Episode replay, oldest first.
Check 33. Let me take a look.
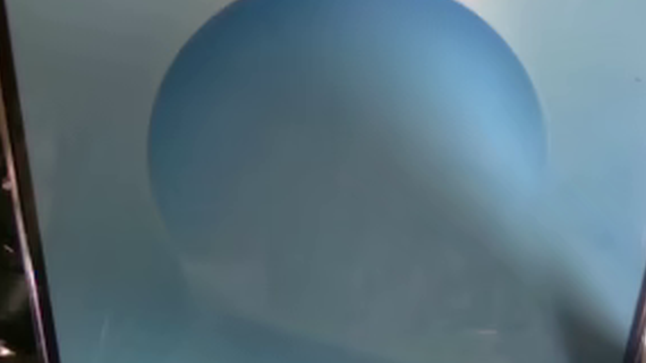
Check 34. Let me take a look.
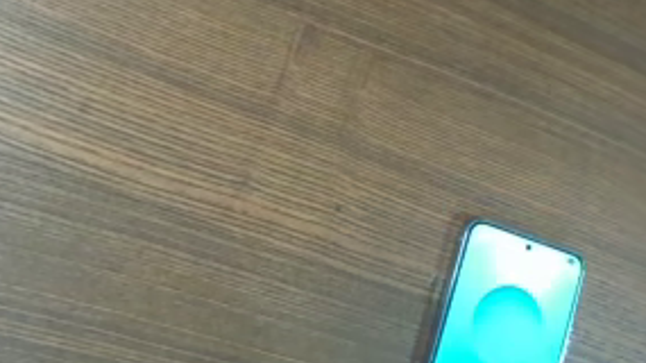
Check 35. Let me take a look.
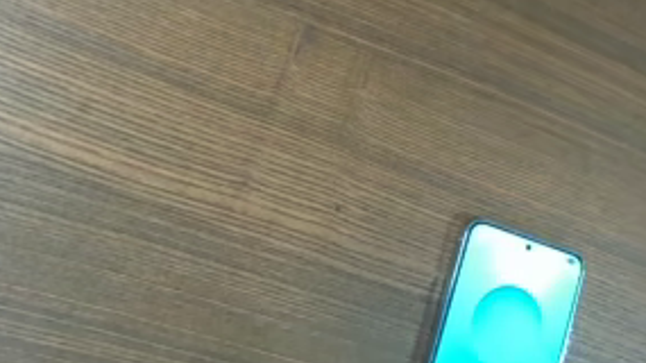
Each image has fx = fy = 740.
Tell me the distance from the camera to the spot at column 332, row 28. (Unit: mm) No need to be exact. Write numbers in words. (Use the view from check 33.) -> Seventy millimetres.
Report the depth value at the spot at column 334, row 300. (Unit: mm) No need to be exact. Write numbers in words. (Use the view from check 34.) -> Three hundred forty-seven millimetres.
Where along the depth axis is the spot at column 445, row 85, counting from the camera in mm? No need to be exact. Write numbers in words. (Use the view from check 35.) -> Three hundred sixty-eight millimetres.
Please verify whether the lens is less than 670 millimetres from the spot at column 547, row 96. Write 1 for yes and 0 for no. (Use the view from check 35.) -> 1
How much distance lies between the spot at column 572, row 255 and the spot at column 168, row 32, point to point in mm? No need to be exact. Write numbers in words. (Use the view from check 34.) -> Two hundred twenty-seven millimetres.
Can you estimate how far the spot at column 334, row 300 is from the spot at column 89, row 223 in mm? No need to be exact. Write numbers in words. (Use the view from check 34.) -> One hundred fifteen millimetres.
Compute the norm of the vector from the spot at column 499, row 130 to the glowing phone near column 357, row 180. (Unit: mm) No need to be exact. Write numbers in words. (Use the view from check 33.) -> Fifteen millimetres.
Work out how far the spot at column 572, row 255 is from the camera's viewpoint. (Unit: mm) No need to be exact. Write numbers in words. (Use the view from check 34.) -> Three hundred seventy-six millimetres.
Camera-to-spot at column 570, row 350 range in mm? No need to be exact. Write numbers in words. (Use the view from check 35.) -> Three hundred eighty-six millimetres.
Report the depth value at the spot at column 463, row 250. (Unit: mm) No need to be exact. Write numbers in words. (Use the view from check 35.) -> Three hundred sixty-two millimetres.
